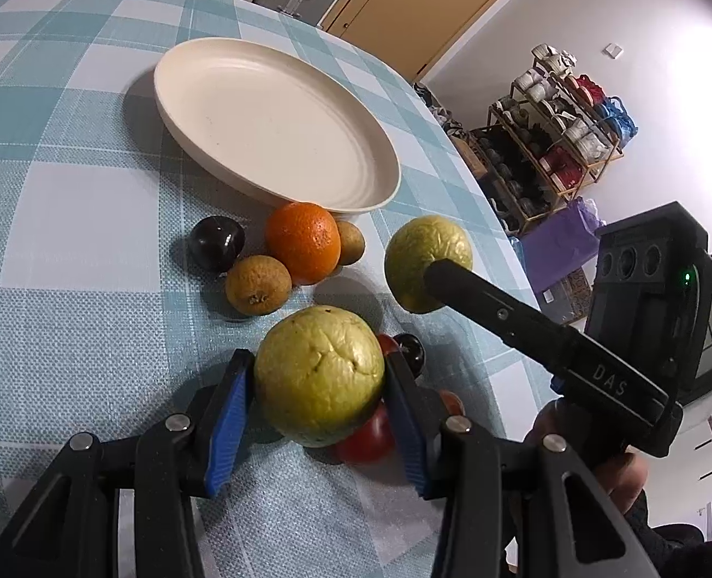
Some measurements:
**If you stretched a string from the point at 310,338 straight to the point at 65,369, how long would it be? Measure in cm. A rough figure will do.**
approximately 10 cm

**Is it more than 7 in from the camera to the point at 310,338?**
nope

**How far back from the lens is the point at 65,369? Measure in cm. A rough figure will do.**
approximately 9 cm

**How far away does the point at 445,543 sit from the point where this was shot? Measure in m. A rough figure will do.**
approximately 0.05 m

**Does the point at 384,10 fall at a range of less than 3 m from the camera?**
yep

